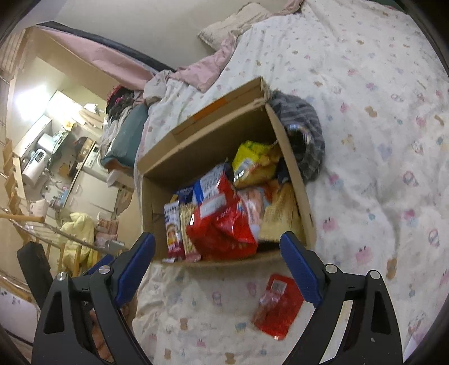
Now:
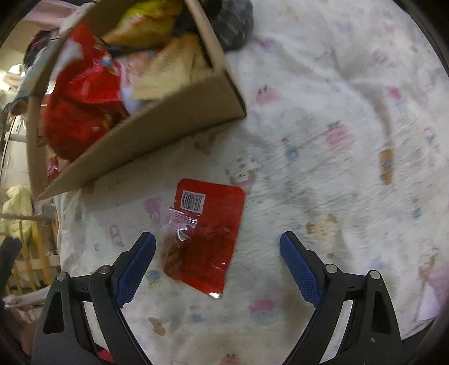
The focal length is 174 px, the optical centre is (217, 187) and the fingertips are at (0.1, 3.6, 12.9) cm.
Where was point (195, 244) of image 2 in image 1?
[276, 310]
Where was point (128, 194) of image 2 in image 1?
[233, 276]
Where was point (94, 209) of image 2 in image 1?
[198, 278]
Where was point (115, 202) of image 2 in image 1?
[221, 278]
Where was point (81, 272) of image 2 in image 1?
[165, 315]
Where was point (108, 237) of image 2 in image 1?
[209, 299]
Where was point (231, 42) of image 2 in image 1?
[310, 177]
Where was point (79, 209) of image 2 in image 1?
[182, 274]
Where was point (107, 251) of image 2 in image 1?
[205, 307]
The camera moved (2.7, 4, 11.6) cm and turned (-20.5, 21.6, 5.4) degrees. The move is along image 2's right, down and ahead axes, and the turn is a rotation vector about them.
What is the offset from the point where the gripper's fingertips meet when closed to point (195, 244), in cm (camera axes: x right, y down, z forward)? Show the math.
Same point in image 1: (276, 310)
Lens distortion: too large to triangulate
Depth by eye ≈ 13.6 cm
Right of the camera ≈ -1.8 cm
Down from the camera ≈ 4.7 cm
From the fingertips = (right, down, depth) - fingertips = (-1.8, 4.7, 13.6) - (0.1, 3.6, 12.9) = (-1.9, 1.1, 0.7) cm
If I closed now, would that point be between the fingertips? maybe
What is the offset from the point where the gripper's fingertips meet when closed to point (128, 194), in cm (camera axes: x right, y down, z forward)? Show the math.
Same point in image 1: (233, 276)
Lens distortion: too large to triangulate
Depth by eye ≈ 16.8 cm
Right of the camera ≈ -9.5 cm
Down from the camera ≈ 0.8 cm
From the fingertips = (right, down, depth) - fingertips = (-9.5, 0.8, 16.8) - (0.1, 3.6, 12.9) = (-9.6, -2.8, 3.9) cm
If I closed now, would that point be between the fingertips? no
